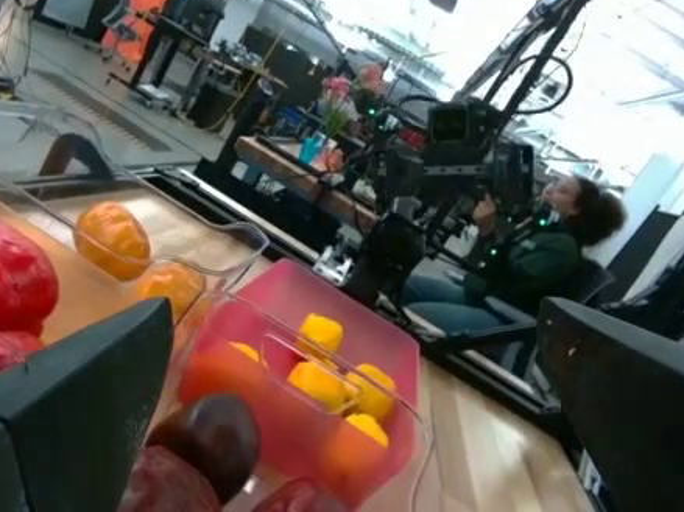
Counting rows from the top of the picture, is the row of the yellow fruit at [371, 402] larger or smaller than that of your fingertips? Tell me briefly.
The row number is larger for the yellow fruit at [371, 402].
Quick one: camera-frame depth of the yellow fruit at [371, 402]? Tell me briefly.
Somewhere near 444mm.
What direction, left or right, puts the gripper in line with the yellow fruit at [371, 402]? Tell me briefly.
For the yellow fruit at [371, 402], it's right.
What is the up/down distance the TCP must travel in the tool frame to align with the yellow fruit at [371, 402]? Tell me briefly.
234mm down.
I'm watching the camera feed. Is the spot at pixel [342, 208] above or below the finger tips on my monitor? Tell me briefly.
In the picture, the spot at pixel [342, 208] is above the finger tips.
